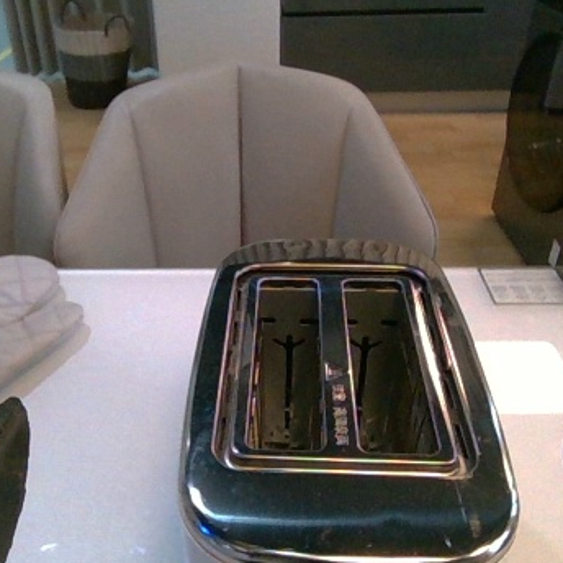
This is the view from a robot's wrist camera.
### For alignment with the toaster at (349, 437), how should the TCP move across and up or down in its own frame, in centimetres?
4.2 centimetres right, 14.9 centimetres down

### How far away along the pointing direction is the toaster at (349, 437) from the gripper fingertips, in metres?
0.153 metres

